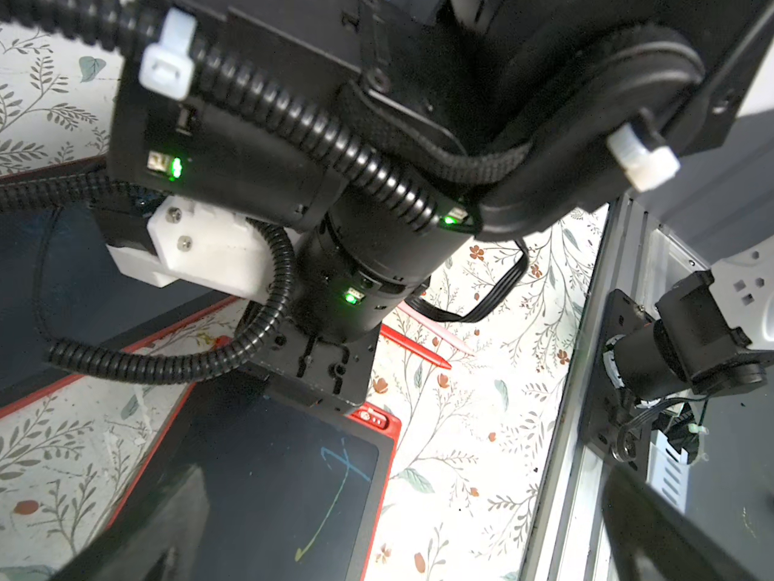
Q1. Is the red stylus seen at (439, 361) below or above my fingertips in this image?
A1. above

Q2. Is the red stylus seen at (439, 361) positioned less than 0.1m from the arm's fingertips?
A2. nope

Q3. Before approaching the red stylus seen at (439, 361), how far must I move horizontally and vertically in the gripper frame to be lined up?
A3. 0.033m right; 0.144m down

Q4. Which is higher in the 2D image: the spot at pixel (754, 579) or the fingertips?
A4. the fingertips

